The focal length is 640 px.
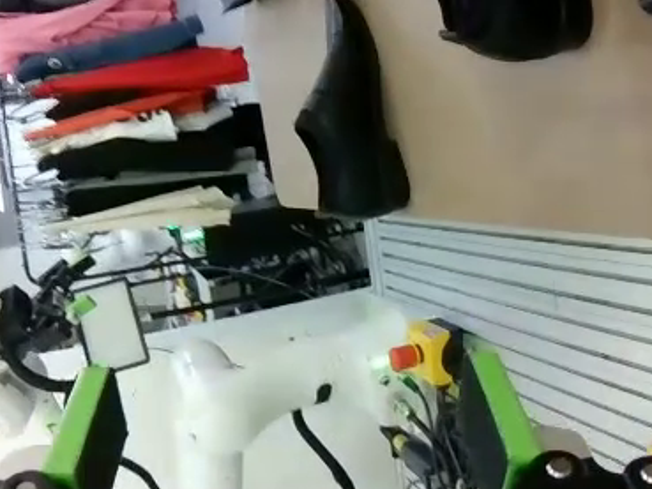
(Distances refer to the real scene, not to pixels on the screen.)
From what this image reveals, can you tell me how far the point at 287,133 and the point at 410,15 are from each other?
1.553 feet

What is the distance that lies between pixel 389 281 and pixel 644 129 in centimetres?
77.6

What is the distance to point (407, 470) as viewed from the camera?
1.171 metres

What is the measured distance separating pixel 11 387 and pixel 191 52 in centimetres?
152.4

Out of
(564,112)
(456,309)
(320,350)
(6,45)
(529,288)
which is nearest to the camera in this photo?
(564,112)

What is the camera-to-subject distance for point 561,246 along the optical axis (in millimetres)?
683

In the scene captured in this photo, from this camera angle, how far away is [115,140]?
206.9 centimetres

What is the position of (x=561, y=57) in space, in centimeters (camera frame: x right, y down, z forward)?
(17.3, -13.3, 43.2)

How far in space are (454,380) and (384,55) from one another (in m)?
0.492

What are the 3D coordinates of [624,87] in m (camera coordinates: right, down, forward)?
(0.198, -0.099, 0.383)

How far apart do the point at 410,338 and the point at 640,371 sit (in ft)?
1.344

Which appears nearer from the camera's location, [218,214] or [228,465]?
[228,465]

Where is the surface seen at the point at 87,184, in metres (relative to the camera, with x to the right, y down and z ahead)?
(-0.802, -0.195, 2.051)

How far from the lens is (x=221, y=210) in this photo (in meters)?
2.224

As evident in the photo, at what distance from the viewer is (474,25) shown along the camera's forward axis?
376 mm

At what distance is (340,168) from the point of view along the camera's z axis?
26.53 inches

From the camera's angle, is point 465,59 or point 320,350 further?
point 320,350

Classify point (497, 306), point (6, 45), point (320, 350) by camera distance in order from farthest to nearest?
point (6, 45)
point (320, 350)
point (497, 306)

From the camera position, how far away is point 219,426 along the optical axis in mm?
892

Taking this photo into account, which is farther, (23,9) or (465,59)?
(23,9)

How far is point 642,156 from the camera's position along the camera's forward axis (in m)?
0.384

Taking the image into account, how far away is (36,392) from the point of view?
0.907 m

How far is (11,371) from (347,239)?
2825mm
